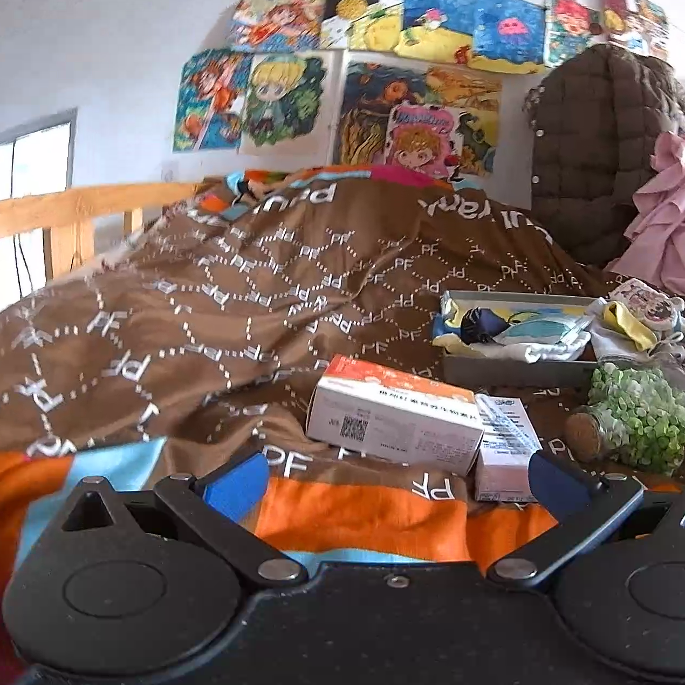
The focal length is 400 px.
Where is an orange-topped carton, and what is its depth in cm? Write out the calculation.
Pixel: (365, 406)
Edge pixels: (313, 393), (481, 439)
Size in the image = sqrt((481 - 313)^2 + (439 - 393)^2) = 174 px
True size ≈ 13.0 cm
Depth = focal length * true size / size in the image = 400 * 13.0 / 174 = 29.9 cm
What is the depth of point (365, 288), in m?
0.666
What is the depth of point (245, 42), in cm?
98.2
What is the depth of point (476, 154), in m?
1.232
